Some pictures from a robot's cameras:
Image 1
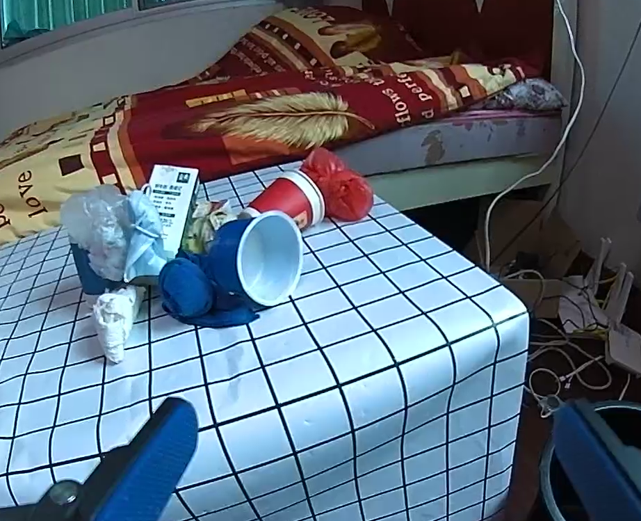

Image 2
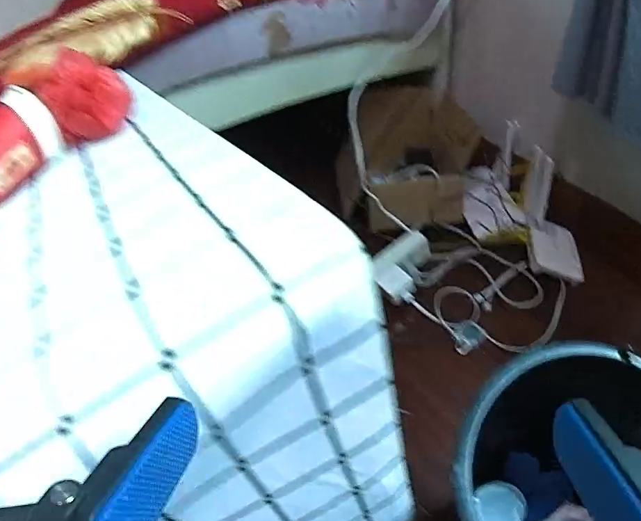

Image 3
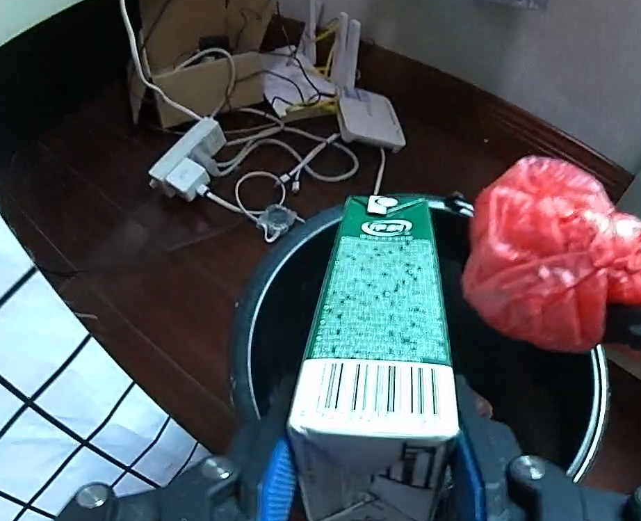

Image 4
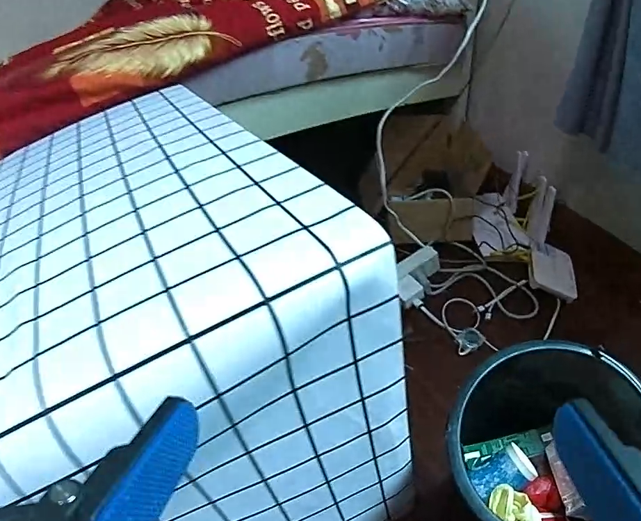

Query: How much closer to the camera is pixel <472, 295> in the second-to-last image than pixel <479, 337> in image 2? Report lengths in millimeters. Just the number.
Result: 473
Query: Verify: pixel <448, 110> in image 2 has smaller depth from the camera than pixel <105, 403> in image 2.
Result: no
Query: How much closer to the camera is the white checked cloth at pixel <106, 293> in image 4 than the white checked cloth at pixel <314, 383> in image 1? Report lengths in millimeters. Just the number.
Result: 54
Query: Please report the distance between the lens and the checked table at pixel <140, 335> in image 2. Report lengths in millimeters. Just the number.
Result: 146
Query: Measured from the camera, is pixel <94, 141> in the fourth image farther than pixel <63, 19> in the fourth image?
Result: no
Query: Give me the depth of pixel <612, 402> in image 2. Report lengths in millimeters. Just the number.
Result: 337
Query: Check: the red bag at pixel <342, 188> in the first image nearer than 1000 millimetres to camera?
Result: yes
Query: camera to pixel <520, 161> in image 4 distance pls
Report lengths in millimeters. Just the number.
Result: 939
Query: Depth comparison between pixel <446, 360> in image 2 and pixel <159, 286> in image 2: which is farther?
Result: pixel <446, 360> in image 2
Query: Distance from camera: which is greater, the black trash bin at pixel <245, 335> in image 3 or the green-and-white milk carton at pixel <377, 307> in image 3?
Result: black trash bin
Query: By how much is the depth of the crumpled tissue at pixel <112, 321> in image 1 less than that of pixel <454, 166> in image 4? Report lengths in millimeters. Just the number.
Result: 702
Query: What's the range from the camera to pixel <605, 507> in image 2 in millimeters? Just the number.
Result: 67
